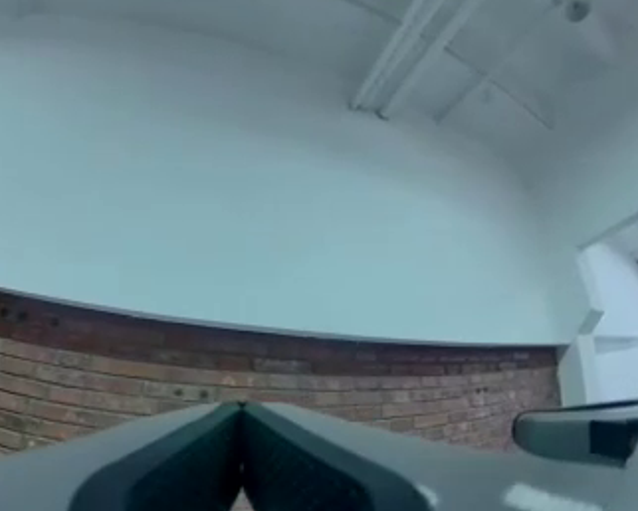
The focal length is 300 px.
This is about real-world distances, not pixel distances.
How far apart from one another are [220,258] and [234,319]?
193 millimetres

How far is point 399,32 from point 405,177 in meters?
0.689

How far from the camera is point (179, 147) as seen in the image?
0.945 m

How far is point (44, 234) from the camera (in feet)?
2.004

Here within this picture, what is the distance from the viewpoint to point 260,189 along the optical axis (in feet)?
3.387

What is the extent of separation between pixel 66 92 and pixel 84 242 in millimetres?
715

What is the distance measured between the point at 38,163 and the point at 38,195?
0.441 ft

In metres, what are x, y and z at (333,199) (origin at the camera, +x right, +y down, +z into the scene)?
(0.061, -0.221, 1.177)

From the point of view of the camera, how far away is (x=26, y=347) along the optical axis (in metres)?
0.573

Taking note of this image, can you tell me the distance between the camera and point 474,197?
68.88 inches

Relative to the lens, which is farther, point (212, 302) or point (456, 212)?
point (456, 212)

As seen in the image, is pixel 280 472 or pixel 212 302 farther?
pixel 212 302

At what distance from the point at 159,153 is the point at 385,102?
1285 mm

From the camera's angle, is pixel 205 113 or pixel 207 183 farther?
pixel 205 113

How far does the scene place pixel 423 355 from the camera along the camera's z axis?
1.245 m

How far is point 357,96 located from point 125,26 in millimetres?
1286

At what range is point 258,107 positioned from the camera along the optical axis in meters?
1.216

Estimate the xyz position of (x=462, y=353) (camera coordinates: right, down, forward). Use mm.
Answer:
(691, 449, 1367)

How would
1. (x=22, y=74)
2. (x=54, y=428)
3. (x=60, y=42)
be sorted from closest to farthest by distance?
(x=54, y=428)
(x=22, y=74)
(x=60, y=42)

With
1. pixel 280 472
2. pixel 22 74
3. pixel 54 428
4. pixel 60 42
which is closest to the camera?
pixel 280 472

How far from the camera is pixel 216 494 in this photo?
0.263ft

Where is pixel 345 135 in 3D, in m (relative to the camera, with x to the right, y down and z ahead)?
(0.142, -0.572, 1.403)

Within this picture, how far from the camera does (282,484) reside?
0.078m
